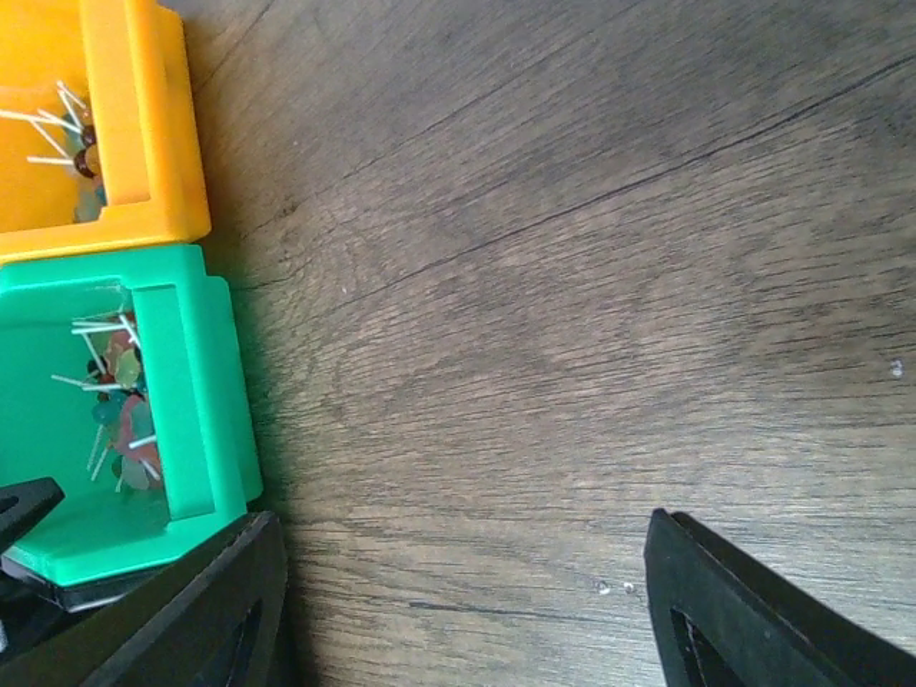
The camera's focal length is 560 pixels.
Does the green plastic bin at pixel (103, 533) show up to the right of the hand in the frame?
No
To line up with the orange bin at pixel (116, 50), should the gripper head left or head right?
left
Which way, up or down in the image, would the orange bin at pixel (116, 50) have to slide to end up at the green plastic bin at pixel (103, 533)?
down
